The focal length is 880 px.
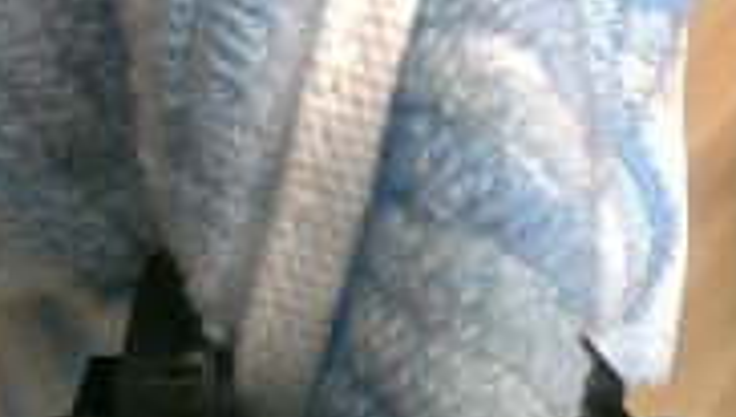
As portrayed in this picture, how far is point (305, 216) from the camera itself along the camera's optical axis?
71 millimetres

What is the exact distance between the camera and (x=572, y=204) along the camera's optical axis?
70 millimetres

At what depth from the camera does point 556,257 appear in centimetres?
6.9

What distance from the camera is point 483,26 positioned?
0.229 ft

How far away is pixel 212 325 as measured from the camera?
0.077 meters

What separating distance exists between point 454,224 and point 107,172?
0.126ft

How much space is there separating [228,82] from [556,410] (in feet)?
0.120

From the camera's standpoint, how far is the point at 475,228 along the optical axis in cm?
6.8

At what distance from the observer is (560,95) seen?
0.071 m

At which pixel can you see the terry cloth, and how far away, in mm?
[204,74], 70 mm

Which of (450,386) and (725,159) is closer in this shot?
(450,386)

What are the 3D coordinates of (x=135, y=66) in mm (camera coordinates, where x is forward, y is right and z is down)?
(74, -20, -12)

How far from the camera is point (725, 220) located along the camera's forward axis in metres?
0.331

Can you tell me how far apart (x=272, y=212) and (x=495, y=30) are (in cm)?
2.2

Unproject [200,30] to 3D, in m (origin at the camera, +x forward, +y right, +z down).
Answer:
(0.070, -0.013, -0.014)

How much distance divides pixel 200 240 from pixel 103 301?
0.032 metres

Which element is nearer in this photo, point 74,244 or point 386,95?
point 386,95

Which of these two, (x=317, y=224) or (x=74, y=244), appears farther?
(x=74, y=244)
